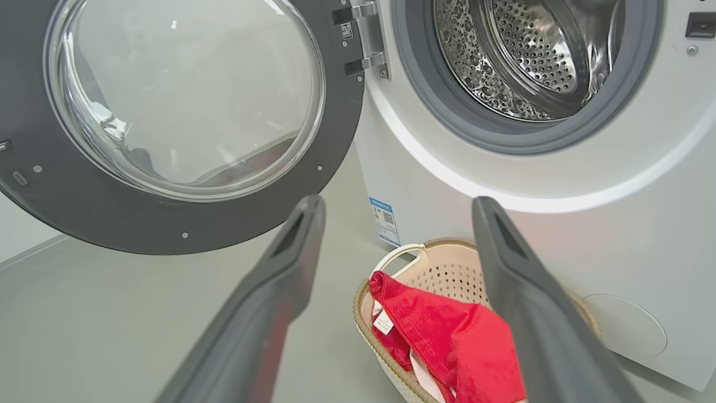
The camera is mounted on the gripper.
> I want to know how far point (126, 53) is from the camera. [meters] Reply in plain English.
Roughly 0.367 m from the viewpoint.
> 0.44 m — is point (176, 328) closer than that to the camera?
no
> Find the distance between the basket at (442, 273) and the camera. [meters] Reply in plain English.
The basket at (442, 273) sits about 0.600 m away.
